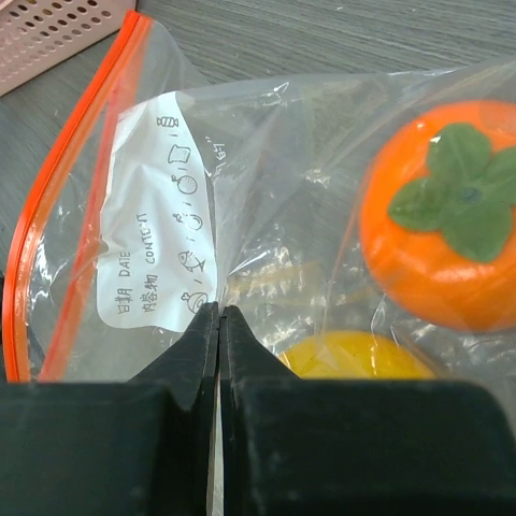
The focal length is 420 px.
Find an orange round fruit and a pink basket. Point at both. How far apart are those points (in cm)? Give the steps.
Orange round fruit: pixel (452, 290), depth ~ 15.6 cm
Pink basket: pixel (14, 40), depth ~ 42.3 cm
Gap in the image plane ~ 38.0 cm
Depth gap = 42.3 - 15.6 = 26.7 cm
Straight-line distance = sqrt(gap in the image plane**2 + depth gap**2) = sqrt(38.0**2 + 26.7**2) = 46.4 cm
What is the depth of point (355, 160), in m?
0.233
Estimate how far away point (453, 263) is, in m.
0.155
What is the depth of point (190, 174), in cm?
18.3
